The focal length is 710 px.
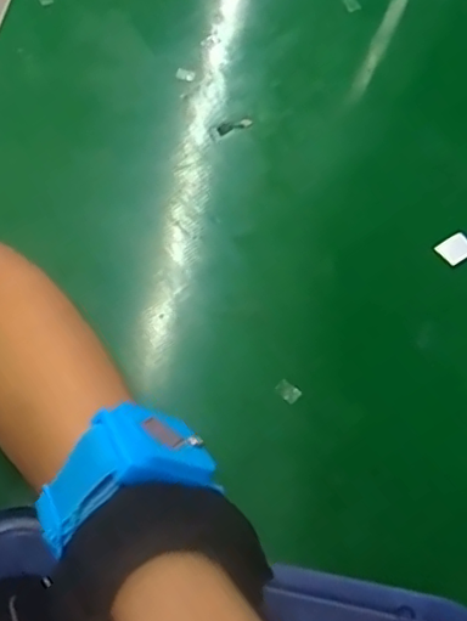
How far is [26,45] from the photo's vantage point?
460 mm

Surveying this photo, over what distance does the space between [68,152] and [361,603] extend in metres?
0.293

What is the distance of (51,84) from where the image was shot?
17.48 inches

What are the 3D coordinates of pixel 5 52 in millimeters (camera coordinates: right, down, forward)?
(-155, -173, 456)

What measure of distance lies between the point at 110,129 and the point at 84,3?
0.117 meters

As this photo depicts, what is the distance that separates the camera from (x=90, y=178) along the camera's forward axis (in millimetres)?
420

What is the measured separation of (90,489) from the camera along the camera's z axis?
0.198 m

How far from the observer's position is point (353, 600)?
0.314 m

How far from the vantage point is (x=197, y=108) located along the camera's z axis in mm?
449

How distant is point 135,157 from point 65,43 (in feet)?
0.354

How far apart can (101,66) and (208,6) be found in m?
0.091

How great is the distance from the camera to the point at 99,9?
0.479 m

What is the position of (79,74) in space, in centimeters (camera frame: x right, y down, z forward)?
(-10.2, -15.4, 44.8)

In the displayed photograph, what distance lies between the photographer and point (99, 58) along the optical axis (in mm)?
456

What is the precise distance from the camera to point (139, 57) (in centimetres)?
46.2

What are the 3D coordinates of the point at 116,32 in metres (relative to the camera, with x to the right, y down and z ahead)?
(-0.082, -0.190, 0.470)
